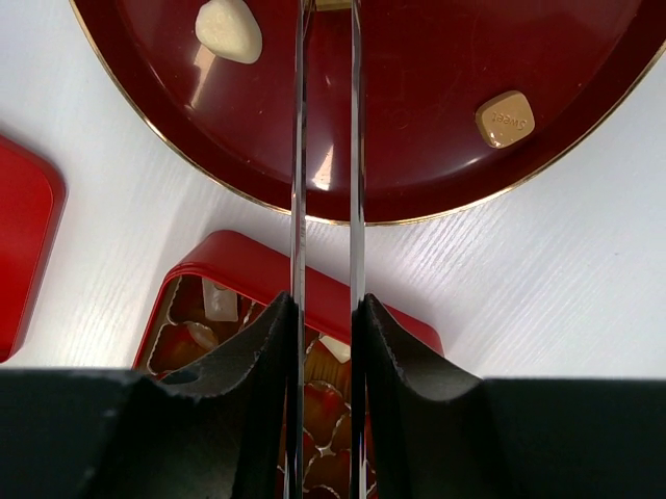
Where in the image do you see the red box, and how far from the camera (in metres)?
[250,265], 0.239 metres

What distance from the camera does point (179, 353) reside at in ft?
0.896

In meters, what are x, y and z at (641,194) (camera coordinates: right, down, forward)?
(0.179, -0.031, 0.234)

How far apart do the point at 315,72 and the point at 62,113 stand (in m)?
0.159

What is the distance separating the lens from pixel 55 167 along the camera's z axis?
10.30 inches

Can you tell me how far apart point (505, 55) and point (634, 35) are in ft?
0.192

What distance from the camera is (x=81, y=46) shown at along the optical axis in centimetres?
23.1

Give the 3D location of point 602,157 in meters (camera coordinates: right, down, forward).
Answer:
(0.152, -0.052, 0.229)

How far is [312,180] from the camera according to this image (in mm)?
243

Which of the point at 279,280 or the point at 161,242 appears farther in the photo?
the point at 161,242

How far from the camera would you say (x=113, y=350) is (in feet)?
1.043

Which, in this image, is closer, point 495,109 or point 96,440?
point 96,440

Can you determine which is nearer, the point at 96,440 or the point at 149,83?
the point at 96,440

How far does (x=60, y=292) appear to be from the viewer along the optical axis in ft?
0.985

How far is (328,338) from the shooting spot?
0.269 m

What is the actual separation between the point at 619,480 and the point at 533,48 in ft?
0.755

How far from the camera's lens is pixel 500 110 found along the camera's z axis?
212mm

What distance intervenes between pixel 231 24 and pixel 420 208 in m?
0.137
